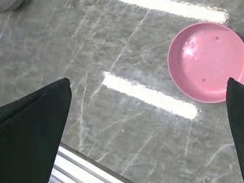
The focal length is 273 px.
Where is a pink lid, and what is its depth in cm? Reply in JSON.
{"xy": [208, 62], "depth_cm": 38.7}
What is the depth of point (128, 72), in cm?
45.4
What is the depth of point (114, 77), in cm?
46.7
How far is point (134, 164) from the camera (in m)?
0.443
